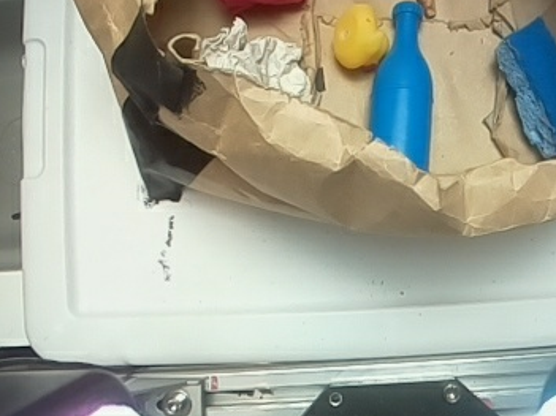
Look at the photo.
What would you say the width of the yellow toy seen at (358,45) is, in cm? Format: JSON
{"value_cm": 2.6}

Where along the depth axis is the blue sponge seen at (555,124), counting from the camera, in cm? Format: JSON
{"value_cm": 26.6}

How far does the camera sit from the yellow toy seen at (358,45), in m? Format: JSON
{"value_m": 0.276}

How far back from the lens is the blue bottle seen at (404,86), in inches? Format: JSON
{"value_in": 10.7}

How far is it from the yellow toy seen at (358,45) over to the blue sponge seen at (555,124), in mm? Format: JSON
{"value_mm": 110}

